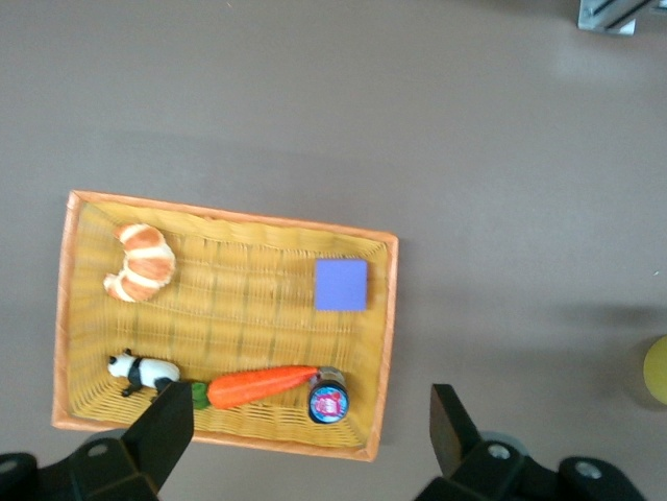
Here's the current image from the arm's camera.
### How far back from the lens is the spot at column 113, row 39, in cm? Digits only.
52.5

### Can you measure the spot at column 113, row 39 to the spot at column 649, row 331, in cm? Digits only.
84.9

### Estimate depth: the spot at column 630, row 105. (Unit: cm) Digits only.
57.0

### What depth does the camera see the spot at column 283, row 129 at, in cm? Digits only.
54.3

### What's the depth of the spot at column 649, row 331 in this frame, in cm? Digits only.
58.3

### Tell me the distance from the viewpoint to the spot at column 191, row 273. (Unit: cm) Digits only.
53.6

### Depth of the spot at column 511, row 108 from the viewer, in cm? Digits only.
56.0

